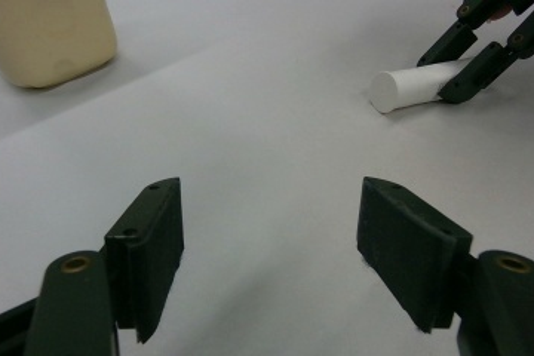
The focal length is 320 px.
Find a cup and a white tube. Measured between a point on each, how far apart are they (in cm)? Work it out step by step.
Cup: pixel (46, 39), depth ≈ 20.9 cm
White tube: pixel (410, 86), depth ≈ 20.8 cm
Gap across the image ≈ 23.9 cm
Depth gap = 20.9 − 20.8 = 0.1 cm
Distance = √(gap across the image² + depth gap²) = √(23.9² + 0.1²) = 23.9 cm
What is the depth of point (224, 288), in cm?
14.1
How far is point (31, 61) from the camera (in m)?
0.211
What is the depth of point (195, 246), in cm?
15.4
